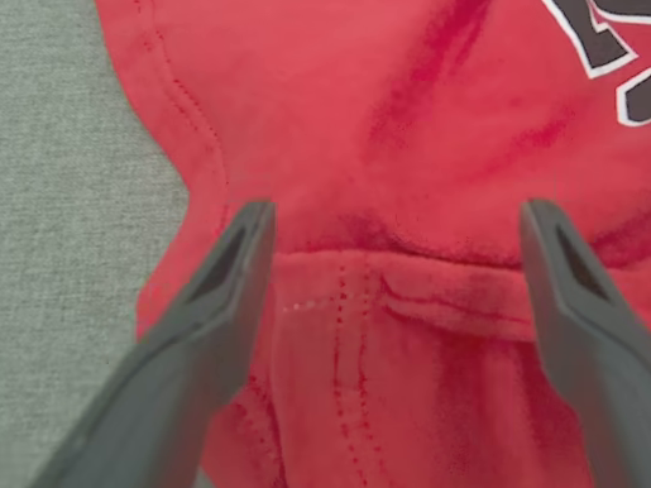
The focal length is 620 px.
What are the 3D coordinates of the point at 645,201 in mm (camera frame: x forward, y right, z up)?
(137, 74, 9)

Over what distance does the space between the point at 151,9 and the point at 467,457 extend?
0.152 metres

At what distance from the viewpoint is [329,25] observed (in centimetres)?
17.1

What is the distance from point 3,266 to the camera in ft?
0.508

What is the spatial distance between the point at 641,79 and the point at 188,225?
12.9cm

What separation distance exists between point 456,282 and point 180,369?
0.218 feet

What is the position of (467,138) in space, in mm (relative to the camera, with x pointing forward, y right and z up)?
(154, 36, 27)

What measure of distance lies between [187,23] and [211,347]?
0.127m

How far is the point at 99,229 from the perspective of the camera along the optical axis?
15.8 cm

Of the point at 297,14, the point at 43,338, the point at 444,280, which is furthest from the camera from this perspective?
the point at 297,14

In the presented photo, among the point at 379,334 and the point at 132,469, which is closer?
the point at 132,469

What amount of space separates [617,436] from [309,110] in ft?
0.343

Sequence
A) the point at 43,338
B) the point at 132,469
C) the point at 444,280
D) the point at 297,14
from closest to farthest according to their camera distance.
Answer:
the point at 132,469
the point at 444,280
the point at 43,338
the point at 297,14

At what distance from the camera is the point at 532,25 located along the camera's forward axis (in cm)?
16.4

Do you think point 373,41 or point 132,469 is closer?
point 132,469

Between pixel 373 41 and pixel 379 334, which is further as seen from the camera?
pixel 373 41

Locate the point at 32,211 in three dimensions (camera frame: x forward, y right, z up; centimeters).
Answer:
(16.1, -7.3, 0.8)

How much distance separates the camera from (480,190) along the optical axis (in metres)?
0.143

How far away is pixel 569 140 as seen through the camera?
0.153 meters

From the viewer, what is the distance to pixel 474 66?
0.165 metres

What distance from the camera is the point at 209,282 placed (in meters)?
0.089

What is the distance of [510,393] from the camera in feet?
0.418
